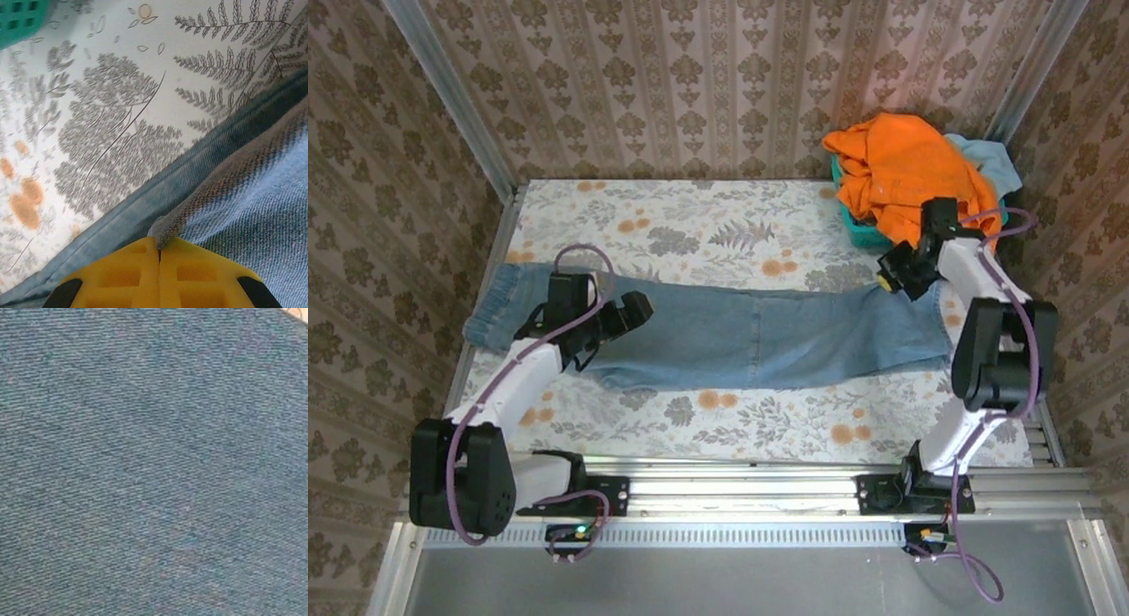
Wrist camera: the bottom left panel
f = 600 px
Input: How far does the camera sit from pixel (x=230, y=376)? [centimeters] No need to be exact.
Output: About 20 centimeters
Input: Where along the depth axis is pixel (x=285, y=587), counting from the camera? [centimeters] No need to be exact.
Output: About 21 centimeters
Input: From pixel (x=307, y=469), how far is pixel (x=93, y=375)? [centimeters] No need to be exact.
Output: About 9 centimeters
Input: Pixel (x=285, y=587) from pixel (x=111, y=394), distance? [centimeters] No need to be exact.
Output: About 9 centimeters
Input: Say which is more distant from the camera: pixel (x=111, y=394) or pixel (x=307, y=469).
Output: Pixel (x=307, y=469)
